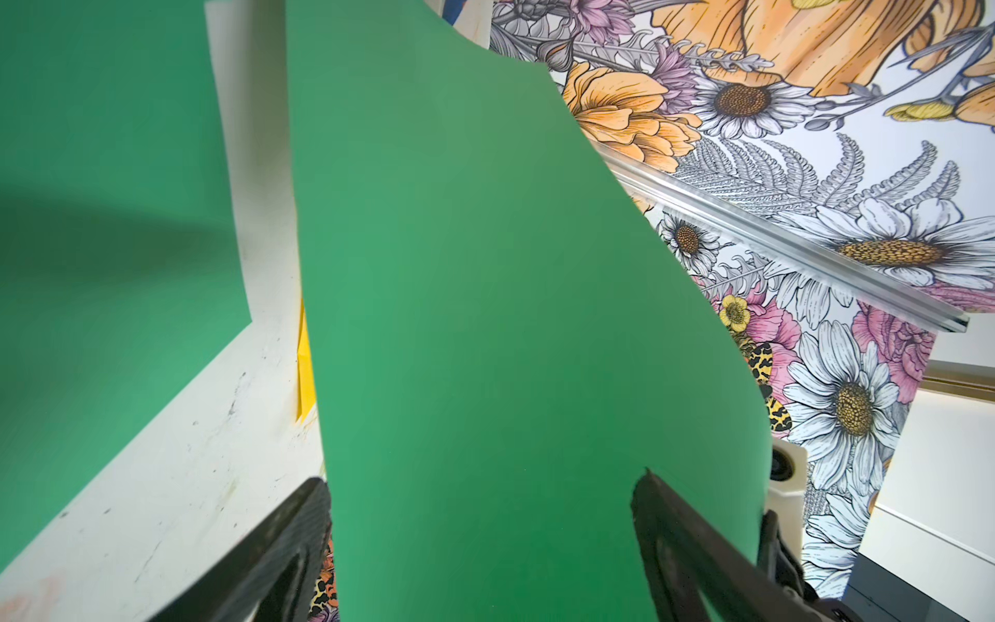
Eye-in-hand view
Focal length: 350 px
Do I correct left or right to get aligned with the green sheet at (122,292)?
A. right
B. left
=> B
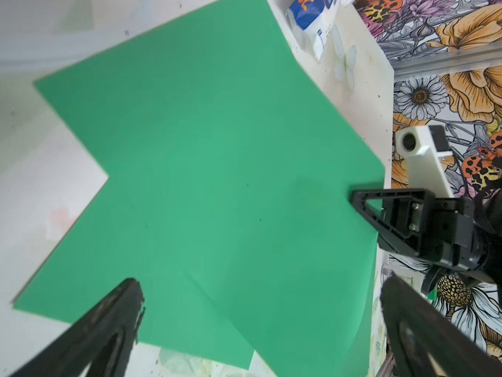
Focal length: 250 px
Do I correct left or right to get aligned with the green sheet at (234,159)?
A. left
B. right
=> A
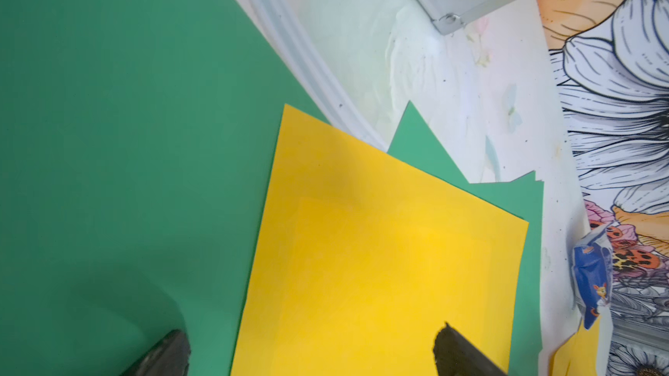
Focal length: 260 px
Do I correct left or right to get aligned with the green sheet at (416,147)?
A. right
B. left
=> A
